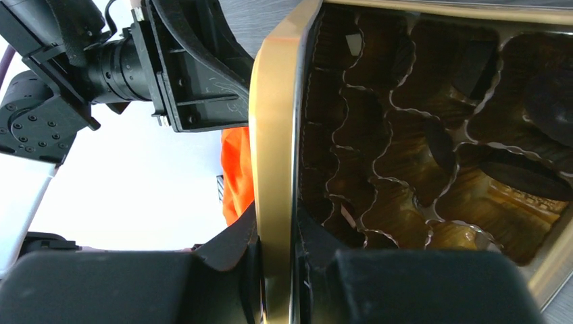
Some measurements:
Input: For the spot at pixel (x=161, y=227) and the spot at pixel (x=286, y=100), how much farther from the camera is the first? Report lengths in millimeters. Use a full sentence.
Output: The spot at pixel (x=161, y=227) is farther from the camera than the spot at pixel (x=286, y=100) by 752 mm.
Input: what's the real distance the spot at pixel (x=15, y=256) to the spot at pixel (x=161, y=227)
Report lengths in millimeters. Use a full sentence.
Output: The straight-line distance between the spot at pixel (x=15, y=256) and the spot at pixel (x=161, y=227) is 512 mm.
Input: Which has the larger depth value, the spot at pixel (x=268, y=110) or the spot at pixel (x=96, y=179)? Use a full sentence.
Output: Of the spot at pixel (x=268, y=110) and the spot at pixel (x=96, y=179), the camera is farther from the spot at pixel (x=96, y=179).
